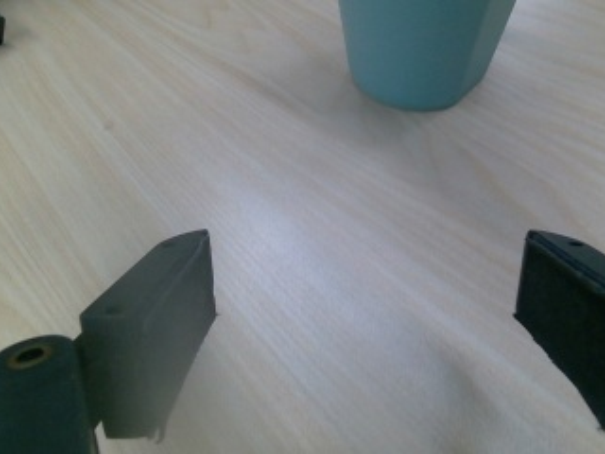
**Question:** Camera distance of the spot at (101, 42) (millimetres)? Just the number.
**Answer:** 269

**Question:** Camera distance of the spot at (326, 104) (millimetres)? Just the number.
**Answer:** 210

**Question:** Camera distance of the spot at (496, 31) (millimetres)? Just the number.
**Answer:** 177

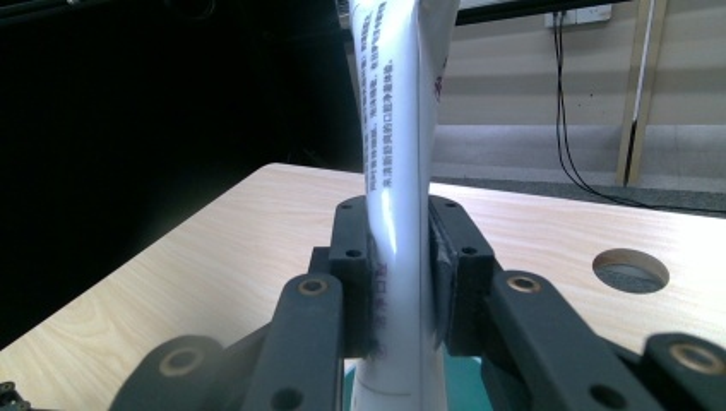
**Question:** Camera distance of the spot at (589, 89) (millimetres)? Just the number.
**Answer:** 1194

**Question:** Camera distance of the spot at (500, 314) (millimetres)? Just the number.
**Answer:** 67

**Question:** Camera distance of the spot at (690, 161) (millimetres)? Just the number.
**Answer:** 1199

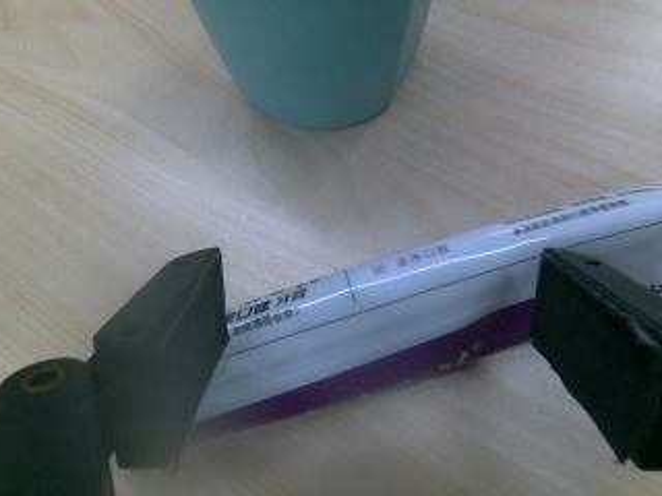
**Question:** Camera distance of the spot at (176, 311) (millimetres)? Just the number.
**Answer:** 73

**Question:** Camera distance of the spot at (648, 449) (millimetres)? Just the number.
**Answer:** 67

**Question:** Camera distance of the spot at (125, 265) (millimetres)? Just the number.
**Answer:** 150

